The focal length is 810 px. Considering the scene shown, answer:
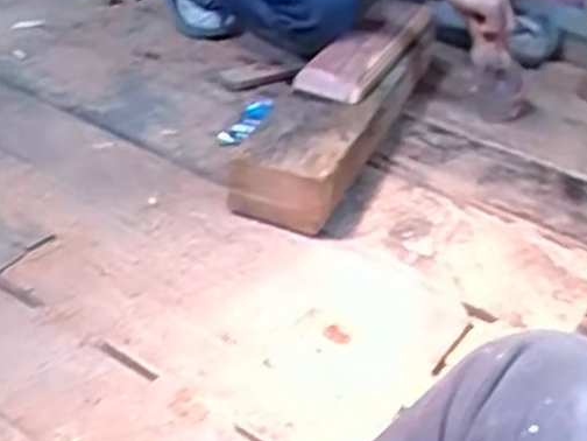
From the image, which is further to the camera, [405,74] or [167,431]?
[405,74]

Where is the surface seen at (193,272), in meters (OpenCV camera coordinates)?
(-0.129, 0.067, 1.046)

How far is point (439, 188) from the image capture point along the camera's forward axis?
1245 millimetres

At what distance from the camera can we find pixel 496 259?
1122mm

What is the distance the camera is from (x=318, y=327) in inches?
38.32

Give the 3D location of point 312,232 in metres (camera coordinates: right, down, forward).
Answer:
(0.026, 0.017, 1.114)

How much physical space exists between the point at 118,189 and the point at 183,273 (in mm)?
204

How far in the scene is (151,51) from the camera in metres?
1.633

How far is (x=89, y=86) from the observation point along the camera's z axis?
56.66 inches

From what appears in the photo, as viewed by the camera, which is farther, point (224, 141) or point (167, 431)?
point (224, 141)

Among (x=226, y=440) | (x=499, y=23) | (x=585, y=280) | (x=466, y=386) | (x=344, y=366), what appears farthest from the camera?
(x=499, y=23)

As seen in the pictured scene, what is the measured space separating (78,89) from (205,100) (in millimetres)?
224

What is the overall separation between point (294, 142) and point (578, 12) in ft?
3.156

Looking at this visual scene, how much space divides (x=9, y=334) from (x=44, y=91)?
2.018 feet

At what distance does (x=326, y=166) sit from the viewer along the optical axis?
110.0 centimetres

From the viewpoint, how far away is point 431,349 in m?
0.957

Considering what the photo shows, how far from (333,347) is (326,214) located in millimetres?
220

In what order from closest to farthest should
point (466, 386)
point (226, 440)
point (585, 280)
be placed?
point (466, 386)
point (226, 440)
point (585, 280)

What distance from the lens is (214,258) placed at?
1.072 m

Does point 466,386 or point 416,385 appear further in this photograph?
point 416,385

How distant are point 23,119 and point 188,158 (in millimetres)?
299

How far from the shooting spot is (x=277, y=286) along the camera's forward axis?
1.026 metres

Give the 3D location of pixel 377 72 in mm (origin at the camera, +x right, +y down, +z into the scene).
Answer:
(138, -240, 1328)
